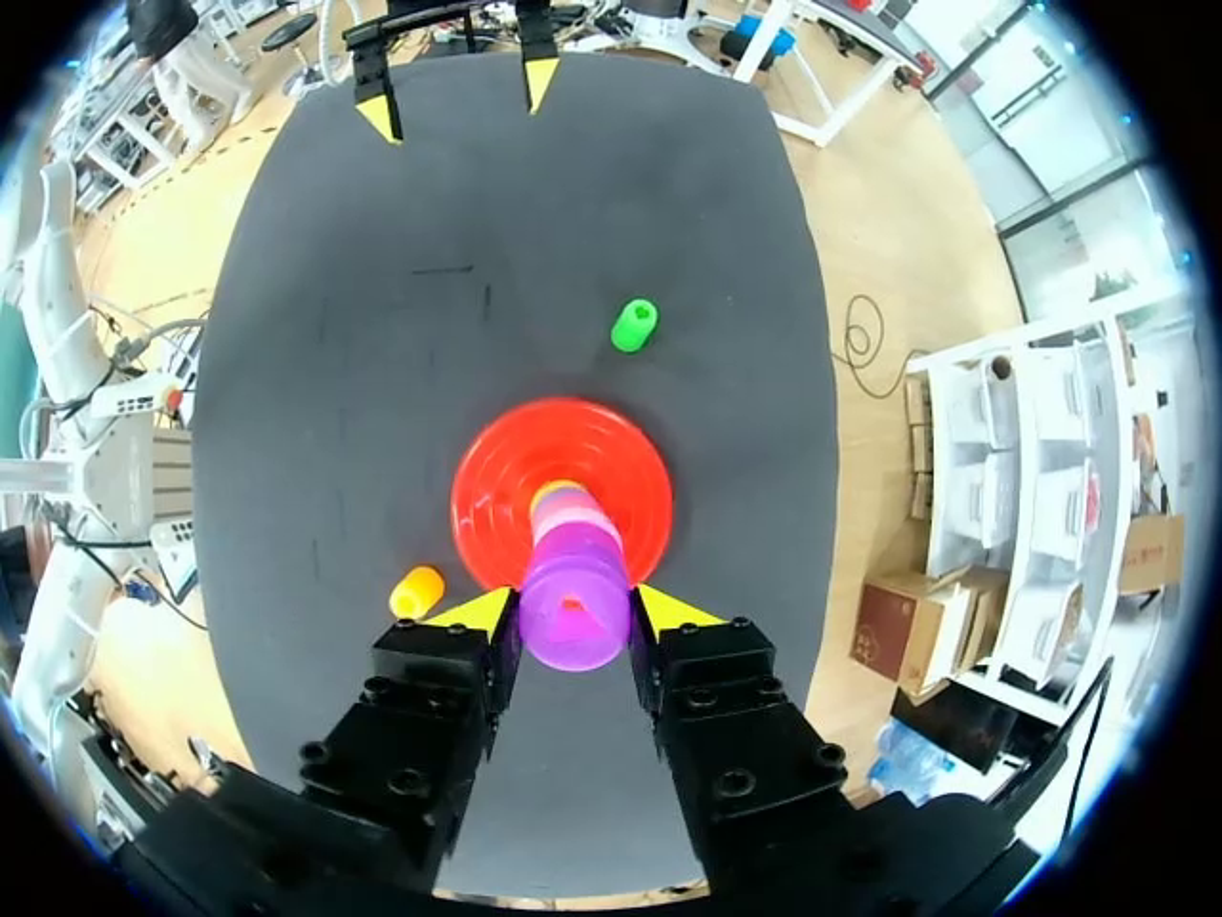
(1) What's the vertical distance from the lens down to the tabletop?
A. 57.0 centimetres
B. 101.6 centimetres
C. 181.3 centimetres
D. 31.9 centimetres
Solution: D
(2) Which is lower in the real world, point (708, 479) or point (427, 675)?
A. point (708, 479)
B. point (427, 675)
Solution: A
